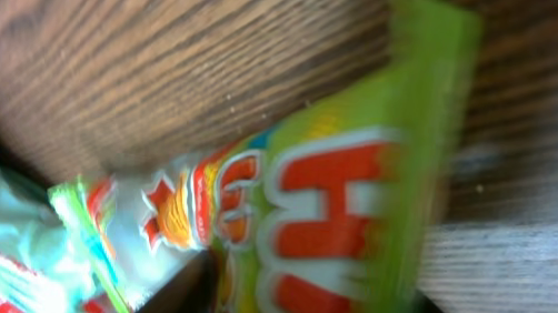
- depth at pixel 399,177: 64 millimetres.
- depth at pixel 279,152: 79 millimetres.
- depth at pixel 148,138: 139 millimetres.
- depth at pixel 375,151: 65 millimetres.
